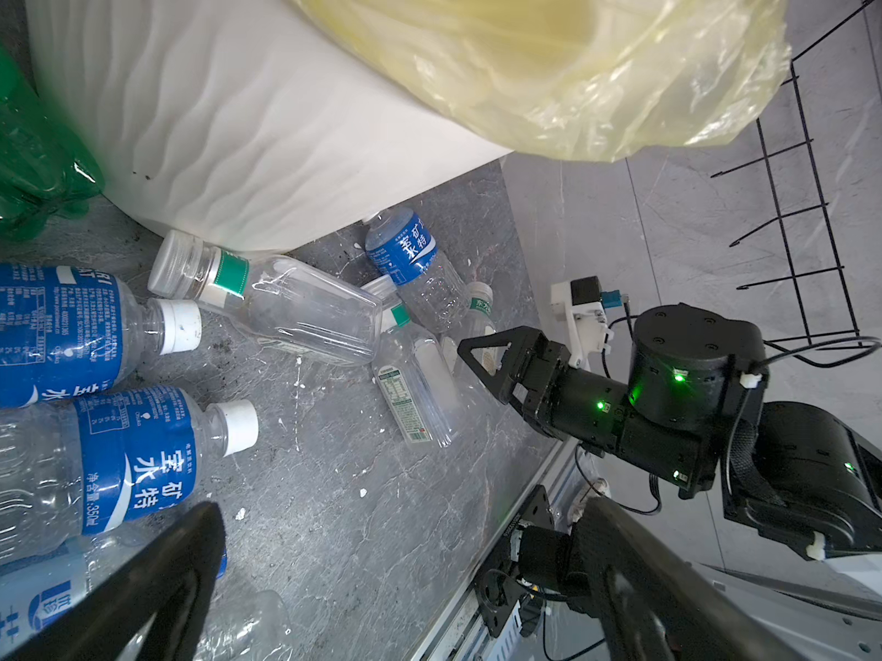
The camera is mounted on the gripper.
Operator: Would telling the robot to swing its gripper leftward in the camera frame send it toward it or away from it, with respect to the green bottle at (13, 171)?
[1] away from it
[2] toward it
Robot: 2
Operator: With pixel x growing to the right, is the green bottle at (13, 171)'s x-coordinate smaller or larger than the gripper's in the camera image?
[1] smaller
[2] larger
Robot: 1
